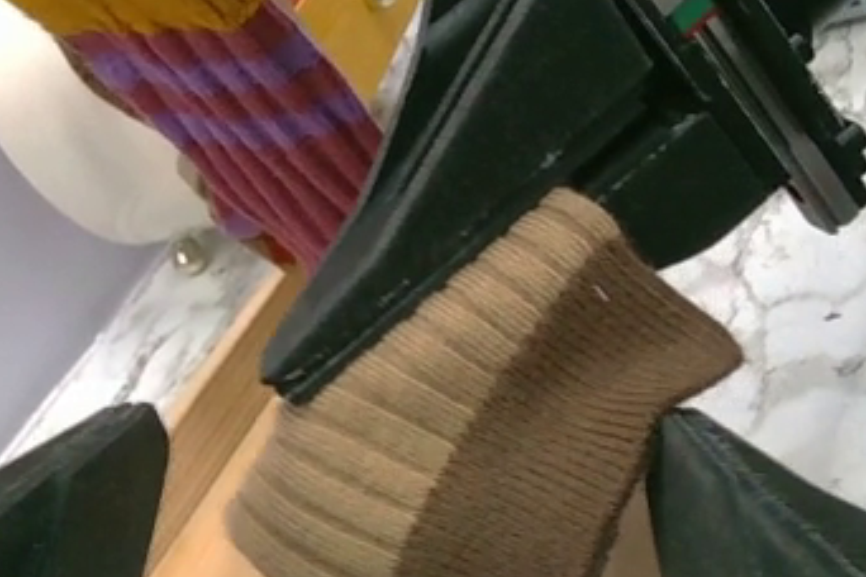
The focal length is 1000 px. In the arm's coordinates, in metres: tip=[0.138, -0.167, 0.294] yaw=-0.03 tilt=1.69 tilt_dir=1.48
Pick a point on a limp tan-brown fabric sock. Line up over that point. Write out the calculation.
Limp tan-brown fabric sock: pixel (434, 504)
Going straight down, the gripper lands at: (401, 434)
Gap right in the image: about 0.002 m
Gap up in the image: about -0.010 m
Image right, in the arm's axes = (cos(yaw), sin(yaw)) = (cos(-0.03), sin(-0.03)) = (1.000, -0.030)
Image up, in the arm's axes = (-sin(yaw), cos(yaw)) = (0.030, 1.000)
Move = gap right * image right + gap up * image up = 0.002 * (1.000, -0.030) + (-0.010) * (0.030, 1.000) = (0.002, -0.010) m
Goal = tip + move = (0.138, -0.167) + (0.002, -0.010) = (0.140, -0.177) m
Distance to move = sqrt(0.002^2 + (-0.010)^2) = 0.010 m
Lined up to begin with (within 0.02 m)? 0.010 < 0.02, so yes
